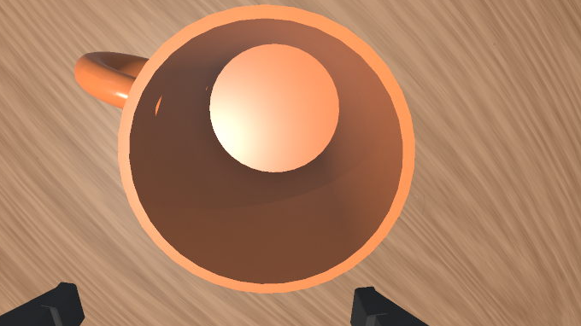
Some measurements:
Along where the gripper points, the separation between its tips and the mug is 82 mm.
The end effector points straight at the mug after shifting 17 mm to the right and 38 mm up.
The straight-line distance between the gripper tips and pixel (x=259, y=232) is 31 mm.
